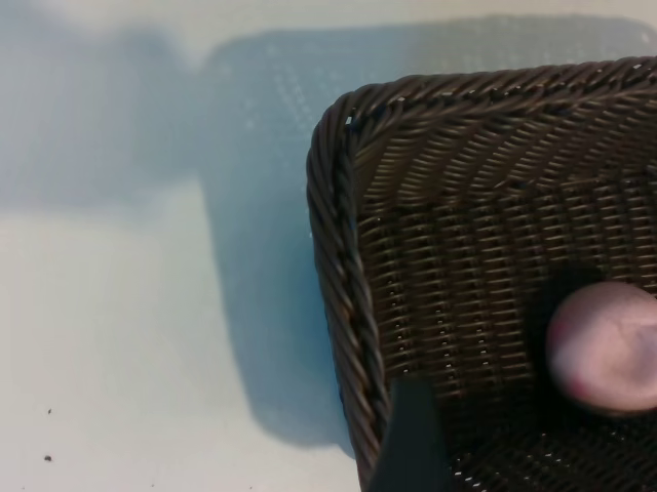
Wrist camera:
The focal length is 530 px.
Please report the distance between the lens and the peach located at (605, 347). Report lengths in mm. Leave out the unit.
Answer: 252
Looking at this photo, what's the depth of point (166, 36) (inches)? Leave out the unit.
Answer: 10.3
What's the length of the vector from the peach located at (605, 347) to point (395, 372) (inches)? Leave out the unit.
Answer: 3.9
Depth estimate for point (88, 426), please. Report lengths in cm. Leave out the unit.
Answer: 23.1
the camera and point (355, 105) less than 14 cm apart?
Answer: No.
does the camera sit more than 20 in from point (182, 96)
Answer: No.
